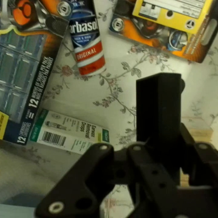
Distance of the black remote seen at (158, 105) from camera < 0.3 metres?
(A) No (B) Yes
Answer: (B)
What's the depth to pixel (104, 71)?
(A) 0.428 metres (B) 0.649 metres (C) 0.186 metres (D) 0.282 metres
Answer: (D)
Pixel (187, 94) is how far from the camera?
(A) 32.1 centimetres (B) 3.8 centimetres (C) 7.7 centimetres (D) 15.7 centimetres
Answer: (A)
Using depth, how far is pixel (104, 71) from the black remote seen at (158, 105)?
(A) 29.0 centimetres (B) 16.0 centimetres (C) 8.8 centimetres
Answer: (B)
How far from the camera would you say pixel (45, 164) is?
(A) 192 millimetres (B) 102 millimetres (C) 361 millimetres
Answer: (C)
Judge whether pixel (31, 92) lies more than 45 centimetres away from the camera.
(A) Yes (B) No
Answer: (B)
